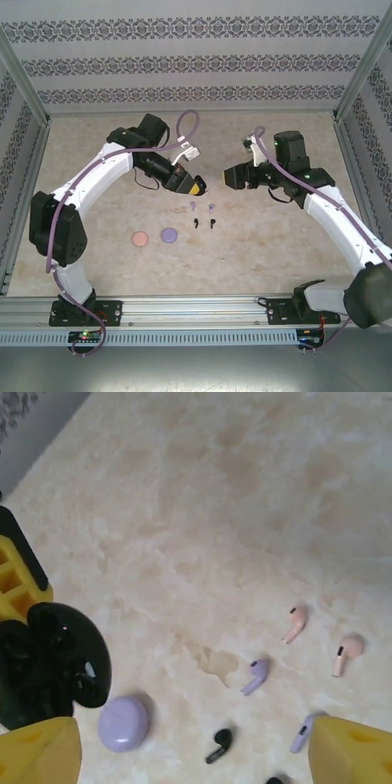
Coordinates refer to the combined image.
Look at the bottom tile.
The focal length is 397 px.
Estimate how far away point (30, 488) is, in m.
0.65
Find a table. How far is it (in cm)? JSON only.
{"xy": [324, 462], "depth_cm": 39.6}
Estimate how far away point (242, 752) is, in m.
0.31
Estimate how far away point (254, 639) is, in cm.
34.9
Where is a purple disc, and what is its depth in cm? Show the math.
Position in the image: (123, 724)
Opposite edges: (115, 697), (132, 749)
Apparent size = sqrt((132 - 115)**2 + (749 - 697)**2) = 55 px
Actual size ~ 4.8 cm
Distance = focal length * actual size / apparent size = 397 * 4.8 / 55 = 34.6 cm
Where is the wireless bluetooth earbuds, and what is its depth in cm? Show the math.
Position in the image: (258, 674)
Opposite edges: (251, 693), (262, 660)
Apparent size = sqrt((262 - 251)**2 + (693 - 660)**2) = 35 px
Actual size ~ 3.0 cm
Distance = focal length * actual size / apparent size = 397 * 3.0 / 35 = 34.0 cm
